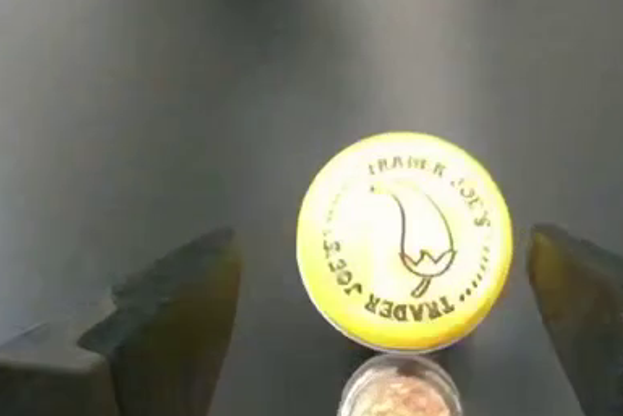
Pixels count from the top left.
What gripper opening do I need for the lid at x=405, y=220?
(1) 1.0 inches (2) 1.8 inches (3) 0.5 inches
2
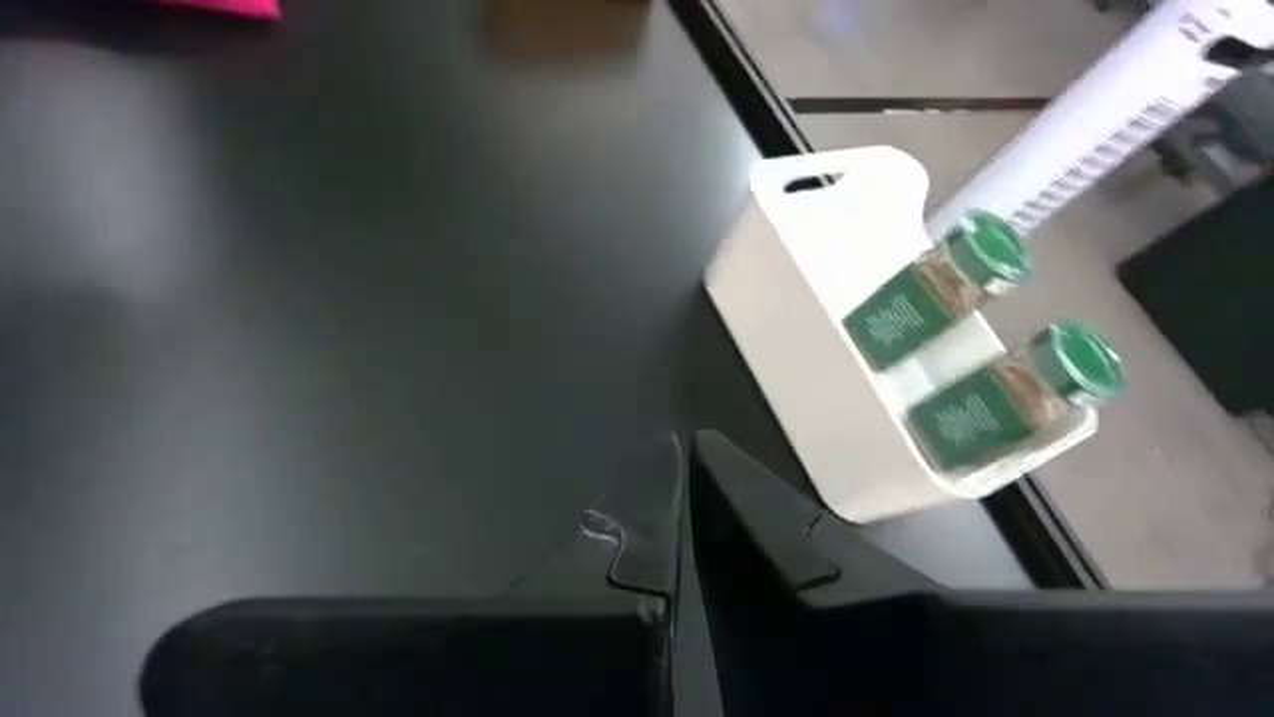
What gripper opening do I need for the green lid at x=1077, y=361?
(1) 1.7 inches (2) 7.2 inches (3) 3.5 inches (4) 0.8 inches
1
